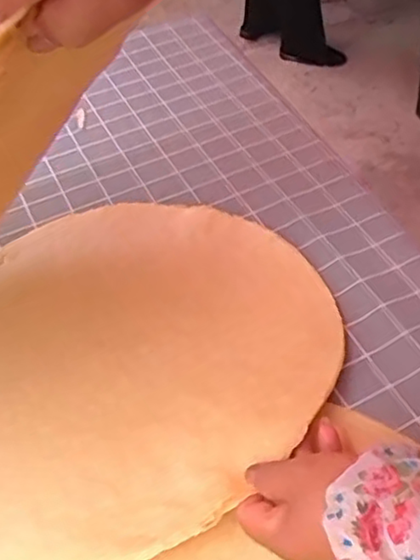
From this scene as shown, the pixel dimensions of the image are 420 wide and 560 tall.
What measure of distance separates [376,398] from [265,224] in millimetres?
222

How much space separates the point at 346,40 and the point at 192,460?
2152 mm

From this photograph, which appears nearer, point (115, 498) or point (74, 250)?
point (115, 498)

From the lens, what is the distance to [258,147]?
0.741 m

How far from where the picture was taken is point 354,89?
211.3 cm

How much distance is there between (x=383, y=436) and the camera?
1.557ft

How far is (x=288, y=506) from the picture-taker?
0.385 metres

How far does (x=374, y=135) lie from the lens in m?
1.923

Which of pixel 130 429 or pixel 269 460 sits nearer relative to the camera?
pixel 269 460

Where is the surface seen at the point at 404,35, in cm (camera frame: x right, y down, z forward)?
(70.9, -88.8, 236.2)

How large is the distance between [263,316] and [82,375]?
15.7 cm

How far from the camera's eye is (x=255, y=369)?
517 millimetres

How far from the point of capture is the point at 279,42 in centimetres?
218.2

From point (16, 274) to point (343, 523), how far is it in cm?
40.2

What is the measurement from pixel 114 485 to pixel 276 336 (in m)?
0.174

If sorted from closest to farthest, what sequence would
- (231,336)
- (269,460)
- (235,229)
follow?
(269,460), (231,336), (235,229)

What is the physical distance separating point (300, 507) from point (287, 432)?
0.081 metres

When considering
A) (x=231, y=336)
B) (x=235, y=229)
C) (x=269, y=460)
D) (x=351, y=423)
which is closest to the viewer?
(x=269, y=460)

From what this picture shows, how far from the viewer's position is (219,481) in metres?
0.438

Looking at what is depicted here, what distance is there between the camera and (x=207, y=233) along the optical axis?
2.123 ft

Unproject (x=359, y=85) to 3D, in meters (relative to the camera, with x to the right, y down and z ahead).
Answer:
(0.492, -0.635, 2.139)

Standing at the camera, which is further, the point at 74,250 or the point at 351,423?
the point at 74,250

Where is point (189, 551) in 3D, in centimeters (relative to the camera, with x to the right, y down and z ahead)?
(-1.3, 17.7, 43.0)
